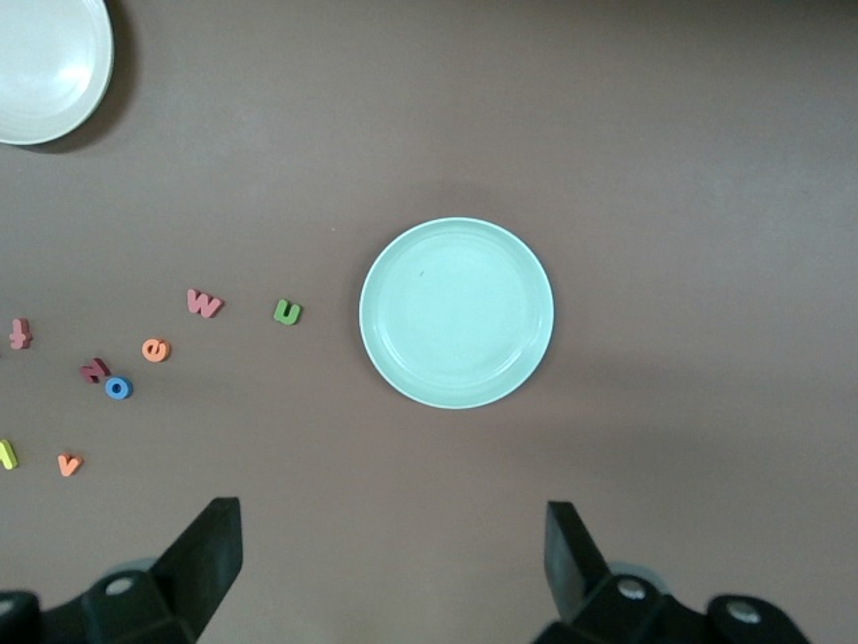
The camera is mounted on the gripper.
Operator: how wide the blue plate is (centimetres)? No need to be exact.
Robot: 20
